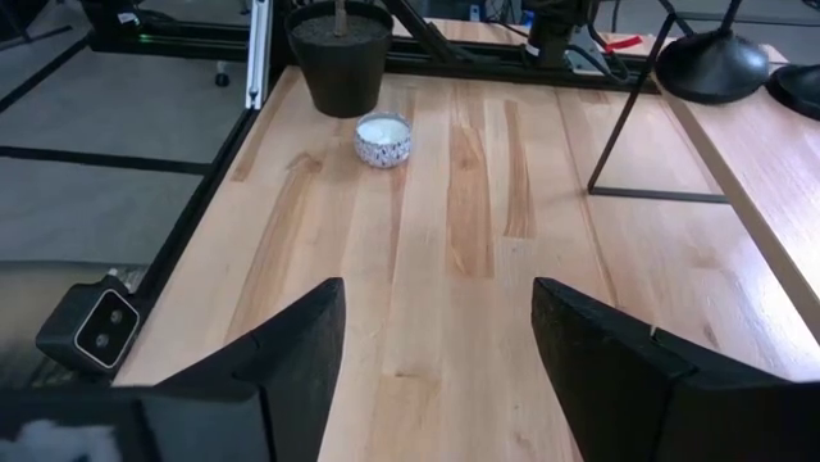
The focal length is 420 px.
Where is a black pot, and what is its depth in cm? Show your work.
Pixel: (342, 68)
Edges: (296, 57), (383, 61)
Apparent size = √((383 − 296)² + (61 − 57)²) = 87 px
True size ≈ 9.5 cm
Depth = focal length × true size / apparent size = 420 × 9.5 / 87 = 45.9 cm
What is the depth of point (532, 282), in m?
0.360
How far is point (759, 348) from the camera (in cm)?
32.7
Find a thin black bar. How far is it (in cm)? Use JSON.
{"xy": [92, 159], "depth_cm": 166.5}
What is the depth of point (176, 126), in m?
1.836
